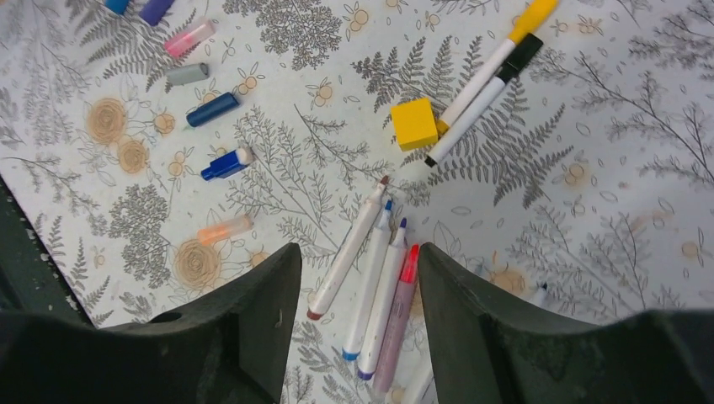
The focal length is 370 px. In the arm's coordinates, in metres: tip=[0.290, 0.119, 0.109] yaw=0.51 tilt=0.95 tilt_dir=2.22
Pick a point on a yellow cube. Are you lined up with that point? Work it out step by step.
Yellow cube: at (414, 123)
Where the gripper would land if lowered vertically: (389, 242)
Error right in the picture ≈ 0.020 m
Error up in the picture ≈ 0.075 m
Picture right, in the arm's axes = (cos(yaw), sin(yaw)) = (cos(0.51), sin(0.51)) = (0.873, 0.488)
Picture up, in the arm's axes = (-sin(yaw), cos(yaw)) = (-0.488, 0.873)
Move = error right × picture right + error up × picture up = 0.020 × (0.873, 0.488) + 0.075 × (-0.488, 0.873) = (-0.019, 0.075) m
Target = tip + move = (0.290, 0.119) + (-0.019, 0.075) = (0.271, 0.194) m
Length of the move = √((-0.019)² + 0.075²) = 0.077 m
Lined up (within 0.02 m)? 0.077 ≥ 0.02, so no
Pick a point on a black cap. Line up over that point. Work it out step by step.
Black cap: at (522, 52)
Where the gripper would land if lowered vertically: (389, 242)
Error right in the picture ≈ 0.088 m
Error up in the picture ≈ 0.120 m
Picture right, in the arm's axes = (cos(yaw), sin(yaw)) = (cos(0.51), sin(0.51)) = (0.873, 0.488)
Picture up, in the arm's axes = (-sin(yaw), cos(yaw)) = (-0.488, 0.873)
Move = error right × picture right + error up × picture up = 0.088 × (0.873, 0.488) + 0.120 × (-0.488, 0.873) = (0.018, 0.148) m
Target = tip + move = (0.290, 0.119) + (0.018, 0.148) = (0.308, 0.267) m
Length of the move = √(0.018² + 0.148²) = 0.149 m
Lined up before the move (within 0.02 m)? 0.149 ≥ 0.02, so no
